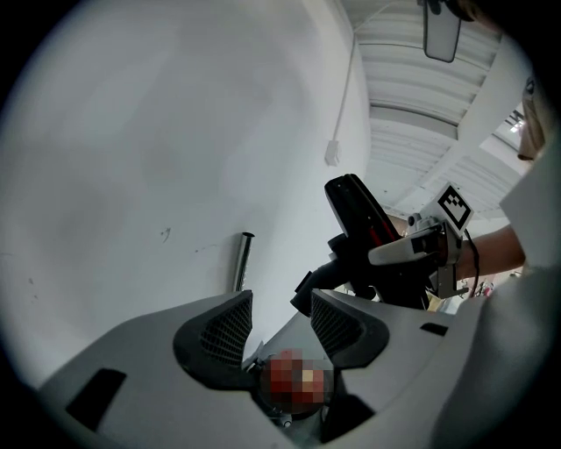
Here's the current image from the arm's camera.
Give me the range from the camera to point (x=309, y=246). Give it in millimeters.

Approximately 747 millimetres

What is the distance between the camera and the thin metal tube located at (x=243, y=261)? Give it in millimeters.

Approximately 302 millimetres

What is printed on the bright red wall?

The wall is white or pale grey rather than red, and it only has a few small dark marks.

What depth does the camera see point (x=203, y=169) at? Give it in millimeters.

Approximately 182 millimetres

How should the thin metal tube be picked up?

Grip it firmly around its middle.

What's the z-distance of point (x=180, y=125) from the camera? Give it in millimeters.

Approximately 127 millimetres

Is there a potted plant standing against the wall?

No, there is no potted plant in view.

